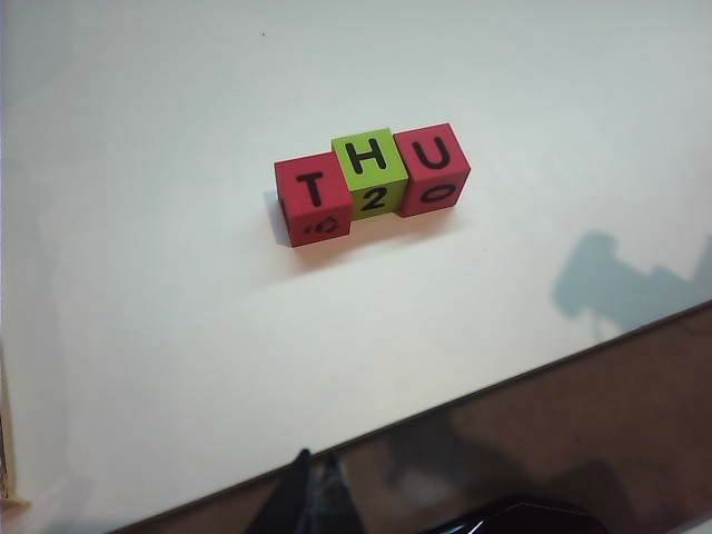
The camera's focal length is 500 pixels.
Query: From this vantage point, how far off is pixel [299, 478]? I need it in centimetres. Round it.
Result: 9 cm
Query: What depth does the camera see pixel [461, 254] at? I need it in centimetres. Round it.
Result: 43 cm
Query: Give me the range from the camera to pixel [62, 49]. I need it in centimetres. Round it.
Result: 48 cm
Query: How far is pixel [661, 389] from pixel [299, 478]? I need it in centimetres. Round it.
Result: 132 cm
